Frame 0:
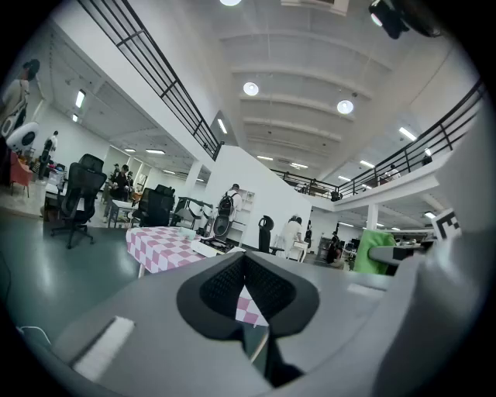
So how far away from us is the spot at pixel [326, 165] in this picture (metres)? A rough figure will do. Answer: about 6.5m
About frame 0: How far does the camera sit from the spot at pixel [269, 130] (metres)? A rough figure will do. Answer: about 6.1m
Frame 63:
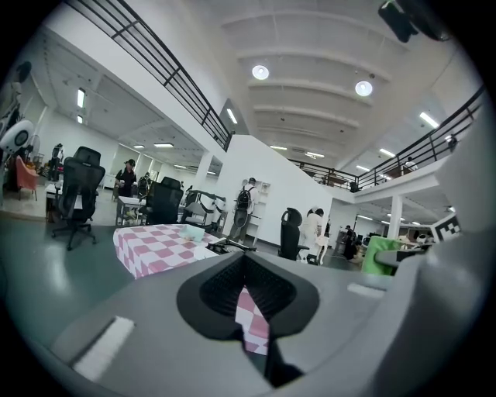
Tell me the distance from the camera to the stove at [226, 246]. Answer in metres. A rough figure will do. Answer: about 0.6m
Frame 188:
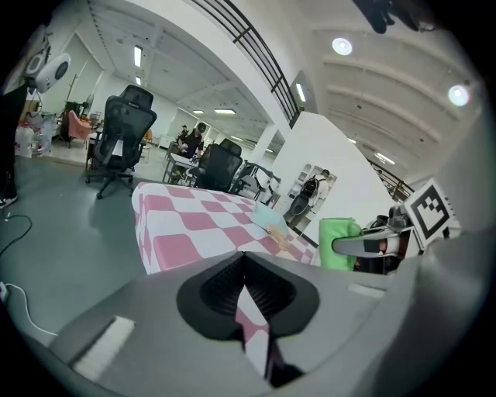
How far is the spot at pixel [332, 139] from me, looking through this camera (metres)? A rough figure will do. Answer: about 2.7m
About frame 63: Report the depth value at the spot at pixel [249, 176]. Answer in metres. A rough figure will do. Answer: about 3.9m
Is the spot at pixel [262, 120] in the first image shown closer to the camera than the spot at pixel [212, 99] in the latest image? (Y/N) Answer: N
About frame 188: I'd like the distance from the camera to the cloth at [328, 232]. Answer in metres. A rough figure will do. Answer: about 0.2m
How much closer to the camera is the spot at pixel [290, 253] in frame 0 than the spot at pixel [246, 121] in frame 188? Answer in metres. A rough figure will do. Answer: 0.7m
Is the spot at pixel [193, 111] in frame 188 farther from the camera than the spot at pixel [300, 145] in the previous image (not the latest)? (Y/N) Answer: N
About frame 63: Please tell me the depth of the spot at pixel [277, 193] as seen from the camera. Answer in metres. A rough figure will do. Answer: about 3.6m
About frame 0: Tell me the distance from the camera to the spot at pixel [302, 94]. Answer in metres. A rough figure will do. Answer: about 3.6m
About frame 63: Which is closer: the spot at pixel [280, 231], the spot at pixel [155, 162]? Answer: the spot at pixel [280, 231]
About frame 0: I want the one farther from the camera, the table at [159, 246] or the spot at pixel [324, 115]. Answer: the spot at pixel [324, 115]
